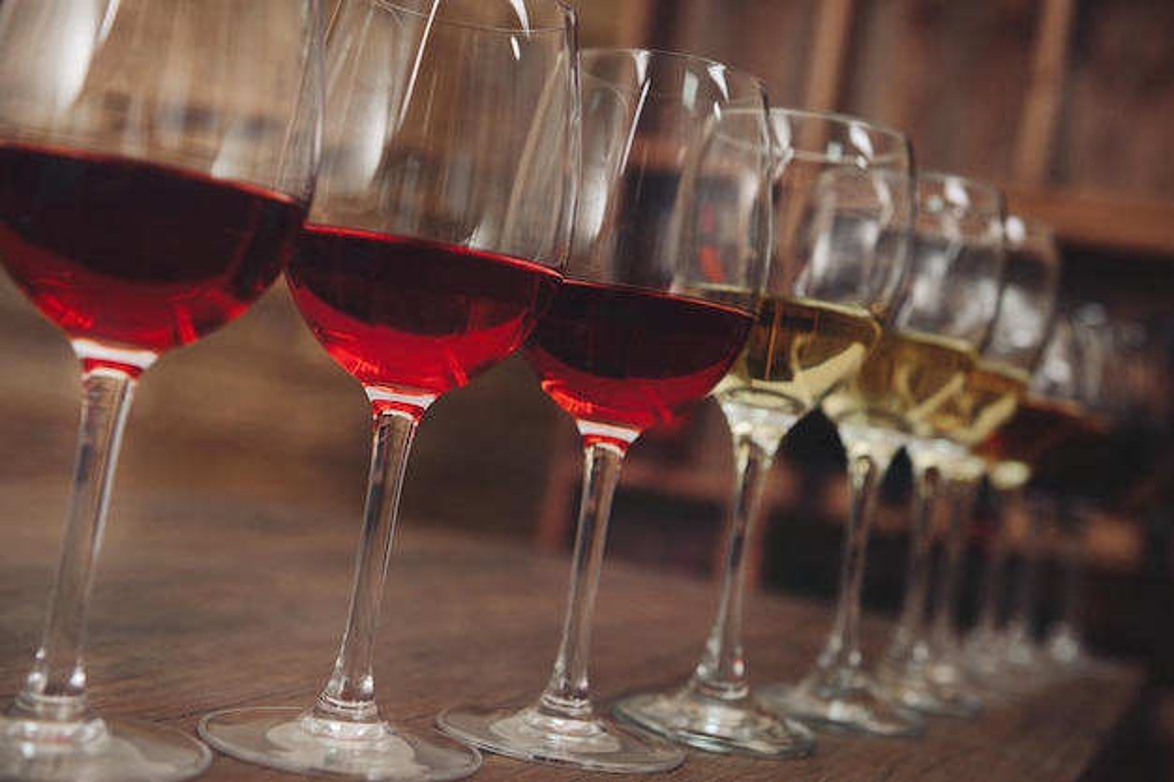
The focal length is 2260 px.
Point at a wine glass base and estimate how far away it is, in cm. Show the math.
Position in the image: (561, 739)
Opposite edges: (437, 721), (683, 758)
Size in the image = √((683 − 437)² + (758 − 721)²) = 249 px
Physical size ≈ 7.3 cm
Distance from the camera = focal length × physical size ÷ size in the image = 2260 × 7.3 ÷ 249 = 66.3 cm
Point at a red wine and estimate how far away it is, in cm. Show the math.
Position in the image: (415, 306)
Opposite edges: (291, 289), (533, 321)
Size in the image = √((533 − 291)² + (321 − 289)²) = 244 px
Physical size ≈ 6.7 cm
Distance from the camera = focal length × physical size ÷ size in the image = 2260 × 6.7 ÷ 244 = 62.1 cm
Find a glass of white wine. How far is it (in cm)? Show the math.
Position in the image: (790, 379)
Opposite edges: (700, 745), (857, 120)
Size in the image = √((857 − 700)² + (745 − 120)²) = 644 px
Physical size ≈ 22.0 cm
Distance from the camera = focal length × physical size ÷ size in the image = 2260 × 22.0 ÷ 644 = 77.2 cm
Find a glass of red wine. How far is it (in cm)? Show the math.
Position in the image: (636, 336)
Opposite edges: (557, 764), (692, 60)
Size in the image = √((692 − 557)² + (764 − 60)²) = 717 px
Physical size ≈ 21.6 cm
Distance from the camera = focal length × physical size ÷ size in the image = 2260 × 21.6 ÷ 717 = 68.1 cm
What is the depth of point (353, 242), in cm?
61.1
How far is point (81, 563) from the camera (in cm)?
55.9
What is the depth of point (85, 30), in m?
0.545
